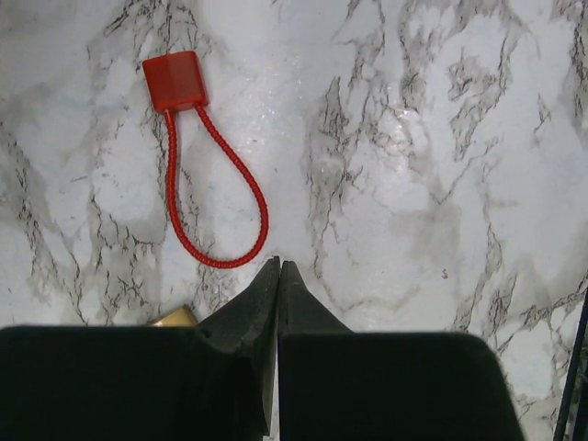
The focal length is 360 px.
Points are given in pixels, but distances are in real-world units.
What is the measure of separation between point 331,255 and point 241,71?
138 mm

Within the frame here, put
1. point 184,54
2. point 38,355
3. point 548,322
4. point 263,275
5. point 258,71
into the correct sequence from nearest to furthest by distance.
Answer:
point 38,355 → point 263,275 → point 184,54 → point 258,71 → point 548,322

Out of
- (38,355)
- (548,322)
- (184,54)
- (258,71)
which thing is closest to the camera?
(38,355)

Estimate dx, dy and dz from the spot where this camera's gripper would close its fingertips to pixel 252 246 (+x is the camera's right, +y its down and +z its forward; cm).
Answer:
(-2.4, -0.4, 9.6)

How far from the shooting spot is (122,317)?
24.4 centimetres

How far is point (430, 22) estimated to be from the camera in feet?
0.794

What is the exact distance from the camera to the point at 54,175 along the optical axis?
236 millimetres

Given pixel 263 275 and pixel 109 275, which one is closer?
pixel 263 275

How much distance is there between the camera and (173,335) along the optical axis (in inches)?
1.36

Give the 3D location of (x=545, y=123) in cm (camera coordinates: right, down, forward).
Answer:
(17.5, -7.1, 25.0)

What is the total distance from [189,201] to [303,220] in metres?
0.078

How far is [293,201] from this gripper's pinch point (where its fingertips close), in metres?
0.102

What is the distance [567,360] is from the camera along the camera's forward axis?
0.858 ft

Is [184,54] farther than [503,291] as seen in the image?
No

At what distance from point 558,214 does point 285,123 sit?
20.4 cm

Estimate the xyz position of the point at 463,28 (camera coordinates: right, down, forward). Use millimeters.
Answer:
(114, -135, 243)

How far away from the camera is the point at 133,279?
0.243 metres

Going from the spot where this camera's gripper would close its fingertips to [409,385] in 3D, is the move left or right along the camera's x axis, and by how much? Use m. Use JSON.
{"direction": "right", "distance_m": 0.016}

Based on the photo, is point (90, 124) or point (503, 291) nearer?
point (90, 124)

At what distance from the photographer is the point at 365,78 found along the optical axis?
0.795 feet

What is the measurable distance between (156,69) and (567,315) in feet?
1.073

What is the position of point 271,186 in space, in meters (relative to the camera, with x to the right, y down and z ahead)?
(-0.017, -0.026, 0.243)

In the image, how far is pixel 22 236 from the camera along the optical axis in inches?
9.34

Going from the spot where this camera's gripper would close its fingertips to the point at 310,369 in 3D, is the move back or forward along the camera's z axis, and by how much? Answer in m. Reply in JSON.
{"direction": "back", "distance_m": 0.118}

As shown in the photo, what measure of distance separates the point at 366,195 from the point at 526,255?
0.125m

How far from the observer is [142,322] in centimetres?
24.5

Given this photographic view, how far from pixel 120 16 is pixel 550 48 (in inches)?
11.48
